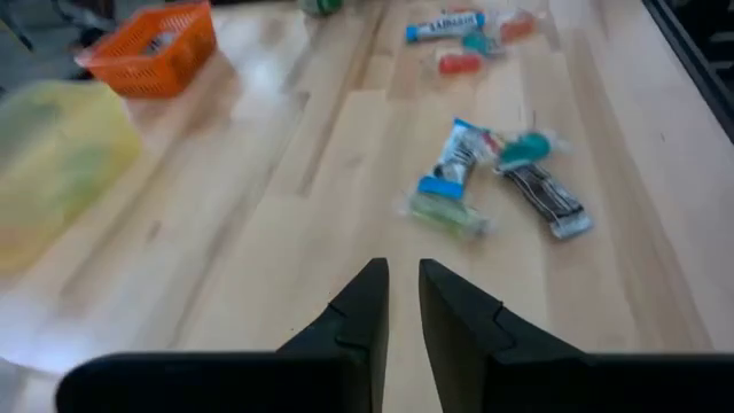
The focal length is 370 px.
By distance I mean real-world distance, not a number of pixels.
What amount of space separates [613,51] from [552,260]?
27.1cm

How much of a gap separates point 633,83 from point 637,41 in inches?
3.03

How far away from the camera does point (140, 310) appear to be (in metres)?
0.26

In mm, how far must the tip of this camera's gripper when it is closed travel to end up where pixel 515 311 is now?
141

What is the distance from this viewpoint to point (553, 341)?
0.06 metres

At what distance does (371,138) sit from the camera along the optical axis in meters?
0.35

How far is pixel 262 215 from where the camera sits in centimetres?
30.6

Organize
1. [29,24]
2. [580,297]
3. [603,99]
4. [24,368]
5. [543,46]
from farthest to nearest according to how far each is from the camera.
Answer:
[29,24] > [543,46] > [603,99] > [24,368] > [580,297]

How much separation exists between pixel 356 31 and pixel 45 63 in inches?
146.50

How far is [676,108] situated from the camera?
12.12 inches

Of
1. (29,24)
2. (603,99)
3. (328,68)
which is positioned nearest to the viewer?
(603,99)

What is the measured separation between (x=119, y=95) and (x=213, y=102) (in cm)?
14.5

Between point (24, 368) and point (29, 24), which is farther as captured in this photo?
point (29, 24)

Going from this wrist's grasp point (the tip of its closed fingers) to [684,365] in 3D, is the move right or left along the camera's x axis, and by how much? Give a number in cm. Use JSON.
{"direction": "right", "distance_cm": 2.0}

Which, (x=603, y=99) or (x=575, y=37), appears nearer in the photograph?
(x=603, y=99)

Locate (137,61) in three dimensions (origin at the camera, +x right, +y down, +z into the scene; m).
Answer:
(-0.266, -0.170, 0.419)

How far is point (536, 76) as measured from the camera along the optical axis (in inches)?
14.50

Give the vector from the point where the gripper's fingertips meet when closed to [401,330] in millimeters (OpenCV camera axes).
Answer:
(9, 54, 115)

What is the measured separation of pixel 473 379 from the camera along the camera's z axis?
66 millimetres

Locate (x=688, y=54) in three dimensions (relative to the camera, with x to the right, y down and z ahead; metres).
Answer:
(0.302, -0.148, 0.349)

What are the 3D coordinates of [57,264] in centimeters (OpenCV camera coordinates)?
(-26.1, 4.5, 30.7)

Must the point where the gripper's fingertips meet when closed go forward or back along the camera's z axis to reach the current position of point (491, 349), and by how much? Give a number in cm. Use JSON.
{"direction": "back", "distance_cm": 5.0}

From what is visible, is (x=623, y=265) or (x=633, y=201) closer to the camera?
(x=623, y=265)

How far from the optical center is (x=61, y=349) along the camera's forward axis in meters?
0.25

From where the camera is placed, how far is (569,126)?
31.3 centimetres

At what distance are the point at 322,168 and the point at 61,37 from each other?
170.48 inches

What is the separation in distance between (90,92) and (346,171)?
10.94 inches
